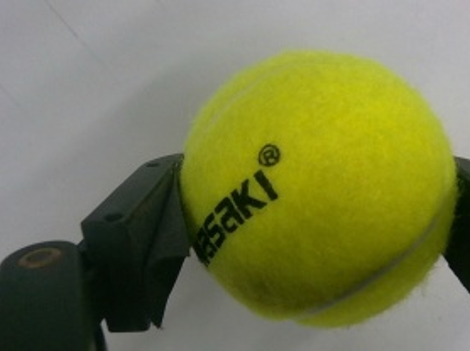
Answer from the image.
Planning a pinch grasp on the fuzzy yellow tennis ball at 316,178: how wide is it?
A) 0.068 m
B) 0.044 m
A
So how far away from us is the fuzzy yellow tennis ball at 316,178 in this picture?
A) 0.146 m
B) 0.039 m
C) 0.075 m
C
